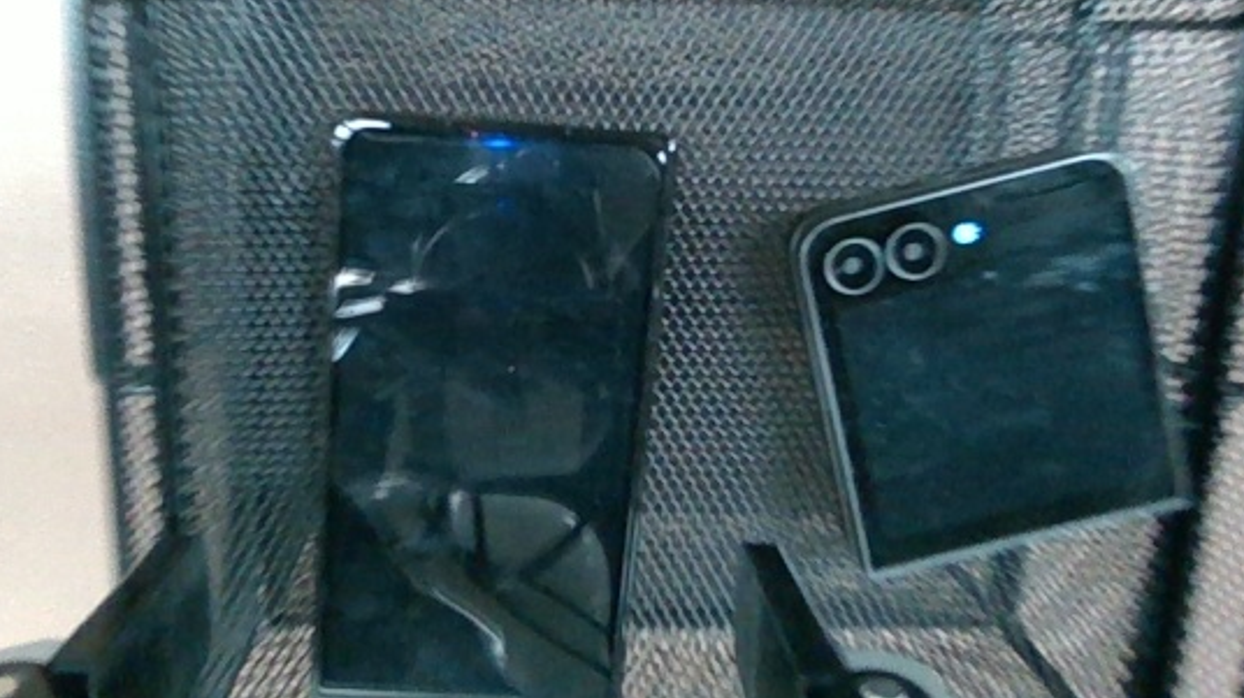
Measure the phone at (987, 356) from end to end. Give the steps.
Physical span ≈ 8.1 cm
Edges: (950, 185), (1026, 536)
Span in pixels = √((1026 - 950)² + (536 - 185)²) = 359 px
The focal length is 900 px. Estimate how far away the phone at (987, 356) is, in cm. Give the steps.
Depth = focal length · physical span / span in pixels = 900 · 8.1 / 359 = 20.3 cm
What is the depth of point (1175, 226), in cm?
21.3
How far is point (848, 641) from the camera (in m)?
0.29
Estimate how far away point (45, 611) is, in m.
0.34
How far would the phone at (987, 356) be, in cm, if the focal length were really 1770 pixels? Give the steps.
Depth = focal length · physical span / span in pixels = 1770 · 8.1 / 359 = 39.9 cm
